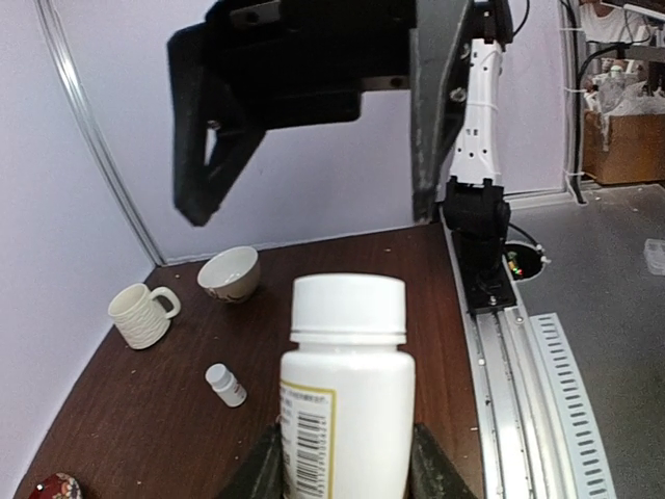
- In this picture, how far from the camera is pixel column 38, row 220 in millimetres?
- 523 mm
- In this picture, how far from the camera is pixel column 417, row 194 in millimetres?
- 87 mm
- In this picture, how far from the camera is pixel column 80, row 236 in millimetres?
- 629 mm
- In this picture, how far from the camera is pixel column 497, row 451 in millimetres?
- 293 mm
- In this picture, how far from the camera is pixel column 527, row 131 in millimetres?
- 575 mm
